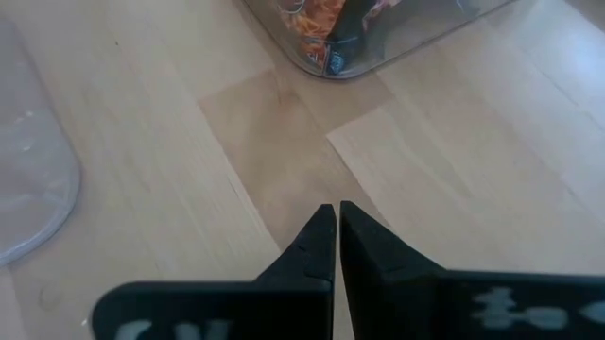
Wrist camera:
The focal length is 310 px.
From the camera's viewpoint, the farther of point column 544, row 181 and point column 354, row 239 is point column 544, row 181.
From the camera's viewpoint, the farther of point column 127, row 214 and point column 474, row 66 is point column 474, row 66.
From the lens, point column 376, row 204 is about 14cm away.
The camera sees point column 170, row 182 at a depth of 14cm.
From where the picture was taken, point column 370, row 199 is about 14cm away.
